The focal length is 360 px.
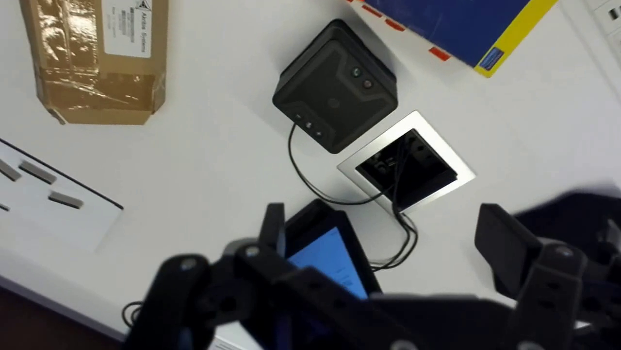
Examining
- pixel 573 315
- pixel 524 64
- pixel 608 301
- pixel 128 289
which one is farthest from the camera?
pixel 128 289

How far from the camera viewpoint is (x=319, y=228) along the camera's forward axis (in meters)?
0.584

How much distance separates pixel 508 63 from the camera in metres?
0.464

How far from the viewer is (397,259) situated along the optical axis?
729 millimetres

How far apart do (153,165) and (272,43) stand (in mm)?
327

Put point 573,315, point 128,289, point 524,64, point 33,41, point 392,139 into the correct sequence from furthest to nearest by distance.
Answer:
point 128,289, point 392,139, point 524,64, point 33,41, point 573,315

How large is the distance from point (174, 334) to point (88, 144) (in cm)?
66.5

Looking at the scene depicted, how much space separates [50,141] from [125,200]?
0.164 meters

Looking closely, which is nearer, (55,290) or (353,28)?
(353,28)

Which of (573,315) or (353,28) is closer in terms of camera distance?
(573,315)

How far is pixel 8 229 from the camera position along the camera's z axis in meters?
0.810

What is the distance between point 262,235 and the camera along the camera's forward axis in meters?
0.129

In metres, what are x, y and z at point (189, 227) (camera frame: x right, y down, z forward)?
(-0.258, 0.106, 0.743)

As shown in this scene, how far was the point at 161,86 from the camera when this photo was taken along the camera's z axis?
1.702ft

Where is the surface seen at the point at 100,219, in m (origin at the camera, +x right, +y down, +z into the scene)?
(-0.442, 0.091, 0.742)

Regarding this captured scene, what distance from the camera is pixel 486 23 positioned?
0.398 m

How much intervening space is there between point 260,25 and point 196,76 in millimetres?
128

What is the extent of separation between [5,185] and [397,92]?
2.508 ft

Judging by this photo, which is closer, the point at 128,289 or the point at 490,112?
the point at 490,112

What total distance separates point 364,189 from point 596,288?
0.516 meters

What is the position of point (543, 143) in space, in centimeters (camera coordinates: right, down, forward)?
(34.4, -5.0, 53.4)

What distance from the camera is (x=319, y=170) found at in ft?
2.008

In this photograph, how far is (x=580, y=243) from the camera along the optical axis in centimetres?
57.1
